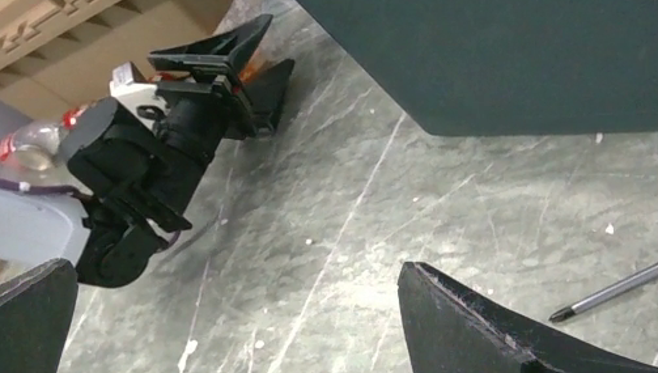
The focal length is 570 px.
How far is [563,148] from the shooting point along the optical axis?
405 millimetres

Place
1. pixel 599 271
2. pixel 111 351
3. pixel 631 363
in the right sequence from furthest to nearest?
pixel 111 351 → pixel 599 271 → pixel 631 363

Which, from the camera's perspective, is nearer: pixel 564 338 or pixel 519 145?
pixel 564 338

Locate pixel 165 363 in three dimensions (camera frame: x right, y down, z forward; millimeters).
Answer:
(-153, 164, 509)

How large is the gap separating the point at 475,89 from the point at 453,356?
293mm

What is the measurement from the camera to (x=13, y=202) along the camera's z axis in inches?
16.04

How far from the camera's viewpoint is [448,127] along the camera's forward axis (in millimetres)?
441

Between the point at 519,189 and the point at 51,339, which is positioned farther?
the point at 519,189

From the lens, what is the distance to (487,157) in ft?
1.419

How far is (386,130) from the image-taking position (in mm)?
499

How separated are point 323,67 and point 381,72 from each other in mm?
206

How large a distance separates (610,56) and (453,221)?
0.152 metres

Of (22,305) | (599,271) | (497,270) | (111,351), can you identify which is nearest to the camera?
(22,305)

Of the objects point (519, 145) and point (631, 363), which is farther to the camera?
point (519, 145)

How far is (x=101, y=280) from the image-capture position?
1.543ft

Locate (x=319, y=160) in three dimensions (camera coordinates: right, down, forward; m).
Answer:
(-0.010, -0.024, 0.526)

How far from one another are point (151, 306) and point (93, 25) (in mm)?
329

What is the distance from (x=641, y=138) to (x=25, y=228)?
43.8cm

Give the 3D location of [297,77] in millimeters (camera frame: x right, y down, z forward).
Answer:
(-35, -114, 600)

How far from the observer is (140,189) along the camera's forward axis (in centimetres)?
46.9

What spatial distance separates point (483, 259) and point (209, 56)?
0.955ft

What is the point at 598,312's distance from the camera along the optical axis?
0.344m

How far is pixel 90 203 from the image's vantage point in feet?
1.528
